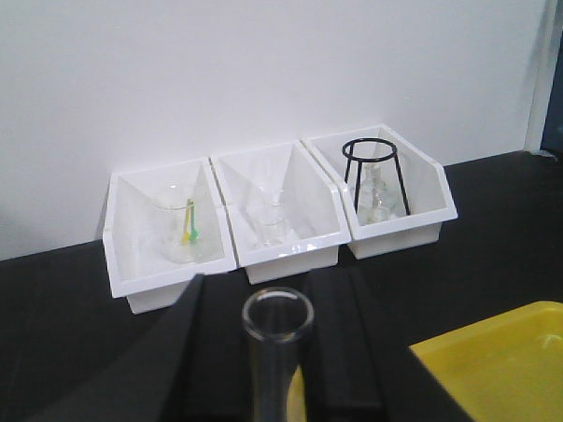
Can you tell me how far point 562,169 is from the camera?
0.85 metres

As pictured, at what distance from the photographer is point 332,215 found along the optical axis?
63.7 cm

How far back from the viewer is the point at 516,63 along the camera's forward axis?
0.83 metres

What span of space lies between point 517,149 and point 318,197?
49.4 centimetres

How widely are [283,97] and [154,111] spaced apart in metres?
0.20

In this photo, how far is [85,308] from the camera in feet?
2.07

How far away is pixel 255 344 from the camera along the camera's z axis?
0.09m

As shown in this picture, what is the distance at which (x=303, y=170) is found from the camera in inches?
28.92

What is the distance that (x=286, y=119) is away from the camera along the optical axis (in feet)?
2.51

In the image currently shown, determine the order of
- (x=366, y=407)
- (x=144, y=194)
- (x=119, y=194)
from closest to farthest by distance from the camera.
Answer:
(x=366, y=407)
(x=119, y=194)
(x=144, y=194)

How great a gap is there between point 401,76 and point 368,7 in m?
0.13

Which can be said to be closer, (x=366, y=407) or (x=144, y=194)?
(x=366, y=407)

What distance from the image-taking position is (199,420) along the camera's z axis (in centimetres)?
7.4

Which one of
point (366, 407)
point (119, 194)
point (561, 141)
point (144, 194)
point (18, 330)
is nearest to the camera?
point (366, 407)

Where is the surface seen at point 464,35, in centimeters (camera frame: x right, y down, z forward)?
(30.9, -29.7, 77.7)

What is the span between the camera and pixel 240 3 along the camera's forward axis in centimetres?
65.5

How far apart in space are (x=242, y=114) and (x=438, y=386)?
2.272 ft

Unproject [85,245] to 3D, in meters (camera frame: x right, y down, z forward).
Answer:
(-0.323, 0.056, 0.763)

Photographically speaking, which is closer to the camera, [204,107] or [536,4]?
[204,107]

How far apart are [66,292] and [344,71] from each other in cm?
54.3

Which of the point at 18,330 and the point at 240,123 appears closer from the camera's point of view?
the point at 18,330

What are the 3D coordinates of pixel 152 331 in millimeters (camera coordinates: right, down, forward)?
(-25, 23, 89)

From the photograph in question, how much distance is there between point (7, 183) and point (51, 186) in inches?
2.33
